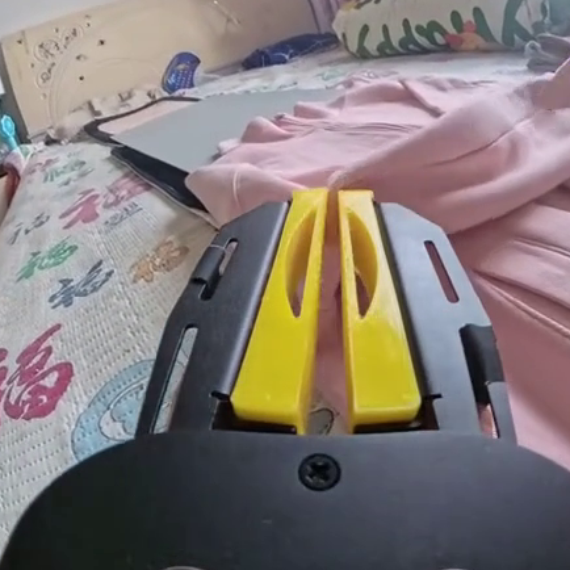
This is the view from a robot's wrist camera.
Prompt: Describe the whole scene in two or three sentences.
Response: A black gripper with yellow fingers points toward a bed with a pale cover printed with colourful Chinese characters. A pink garment lies rumpled on the right, next to a flat grey item with dark edges. Behind them are a light wooden headboard, a pillow with lettering and a few blue items.

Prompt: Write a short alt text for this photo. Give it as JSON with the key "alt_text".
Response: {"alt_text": "A black and yellow gripper reaching toward pink clothing on a bed with a colourful patterned cover"}

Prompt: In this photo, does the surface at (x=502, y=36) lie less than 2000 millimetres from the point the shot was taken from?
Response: Yes.

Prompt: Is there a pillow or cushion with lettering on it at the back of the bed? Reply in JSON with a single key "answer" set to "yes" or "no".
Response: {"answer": "yes"}

